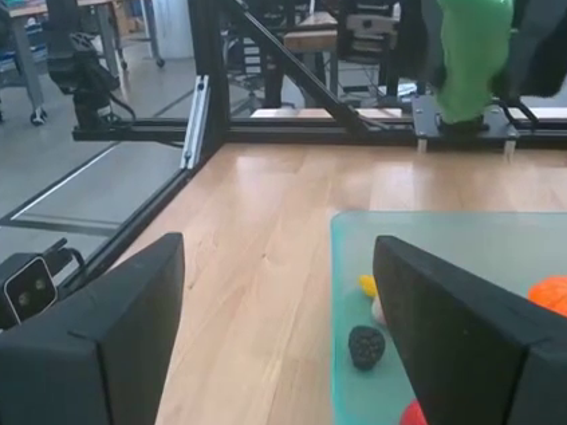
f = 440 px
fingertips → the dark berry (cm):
20
